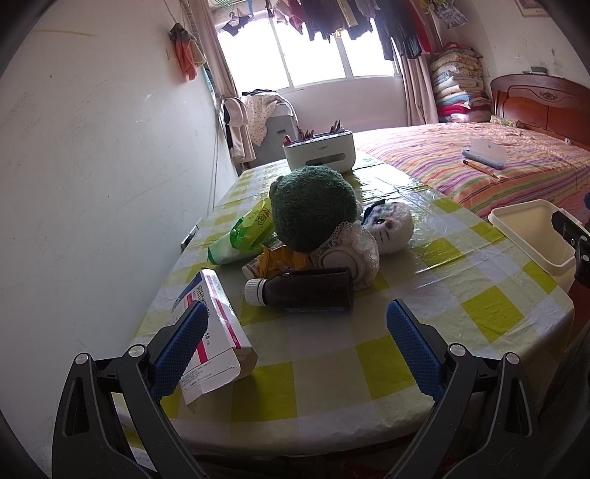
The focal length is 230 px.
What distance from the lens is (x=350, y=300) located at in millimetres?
212

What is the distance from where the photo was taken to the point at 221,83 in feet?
4.687

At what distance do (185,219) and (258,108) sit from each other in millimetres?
1601

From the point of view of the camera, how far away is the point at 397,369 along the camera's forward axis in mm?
148

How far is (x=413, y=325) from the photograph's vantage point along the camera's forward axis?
8.3 cm

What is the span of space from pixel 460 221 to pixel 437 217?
4.1cm

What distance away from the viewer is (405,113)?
2453mm

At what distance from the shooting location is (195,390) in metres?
0.126

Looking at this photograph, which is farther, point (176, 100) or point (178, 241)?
point (176, 100)

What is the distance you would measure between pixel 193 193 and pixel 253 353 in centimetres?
96.1

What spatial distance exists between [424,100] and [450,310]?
3.084 meters

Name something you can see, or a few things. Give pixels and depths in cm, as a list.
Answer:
- white pen organiser (319,153): 57.9 cm
- orange wrapper (280,258): 26.6 cm
- yellow-checked table (332,354): 18.0 cm
- white plush toy (391,225): 25.0 cm
- green plush ball (313,206): 22.9 cm
- dark brown bottle (302,291): 21.6 cm

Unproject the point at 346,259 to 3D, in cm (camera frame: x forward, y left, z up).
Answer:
(23.3, -5.3, -1.8)

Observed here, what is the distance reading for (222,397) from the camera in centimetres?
15.9

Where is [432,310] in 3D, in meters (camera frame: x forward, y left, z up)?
(0.184, -0.132, -0.066)

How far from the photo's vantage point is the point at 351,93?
7.740 feet

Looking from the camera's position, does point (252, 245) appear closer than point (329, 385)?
No

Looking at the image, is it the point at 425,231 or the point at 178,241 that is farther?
the point at 178,241
